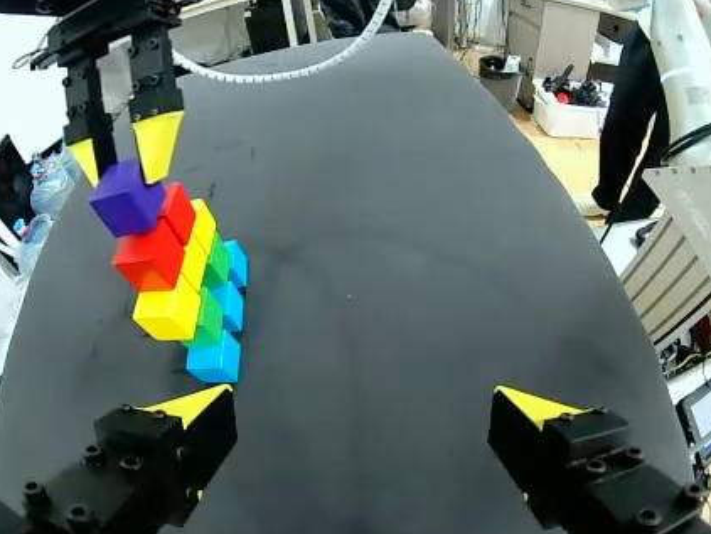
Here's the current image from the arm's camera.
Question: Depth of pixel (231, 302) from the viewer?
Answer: Approx. 26.0 cm.

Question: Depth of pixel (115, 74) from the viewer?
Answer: Approx. 234.3 cm.

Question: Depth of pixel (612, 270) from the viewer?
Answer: Approx. 26.5 cm.

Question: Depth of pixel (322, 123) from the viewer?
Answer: Approx. 43.9 cm.

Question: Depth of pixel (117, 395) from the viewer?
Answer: Approx. 24.1 cm.

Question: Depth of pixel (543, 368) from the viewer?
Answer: Approx. 22.5 cm.

